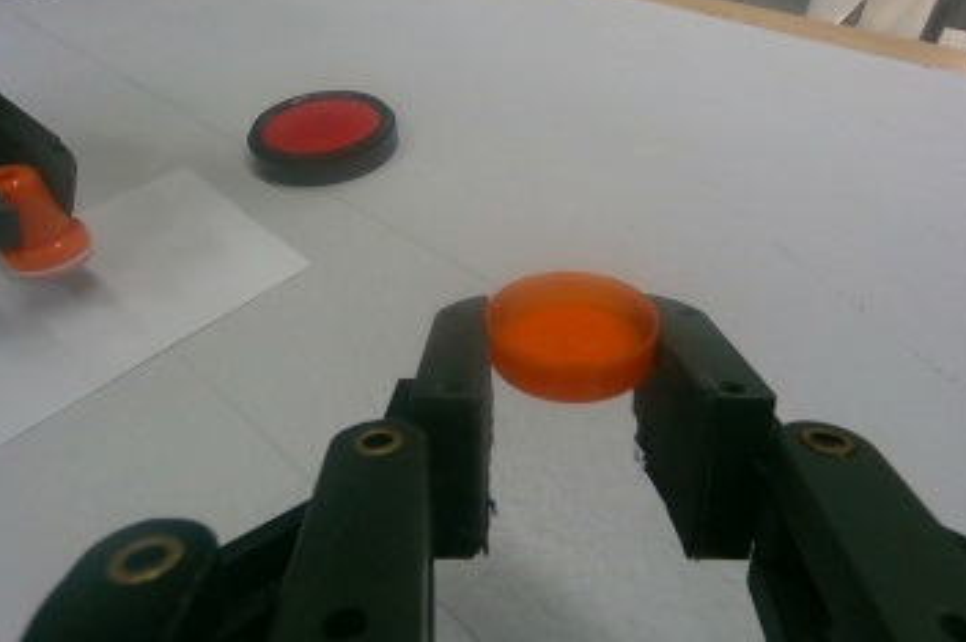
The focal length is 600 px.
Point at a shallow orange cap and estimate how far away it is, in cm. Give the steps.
Position in the image: (53, 251)
Endpoints: (25, 166), (53, 272)
Apparent size = √((53 − 25)² + (272 − 166)²) = 110 px
Physical size ≈ 3.5 cm
Depth = focal length × physical size / apparent size = 600 × 3.5 / 110 = 19.1 cm
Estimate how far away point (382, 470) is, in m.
0.06
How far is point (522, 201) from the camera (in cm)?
25.4
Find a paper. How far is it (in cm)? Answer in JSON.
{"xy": [34, 338], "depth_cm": 20.3}
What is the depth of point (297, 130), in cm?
27.9
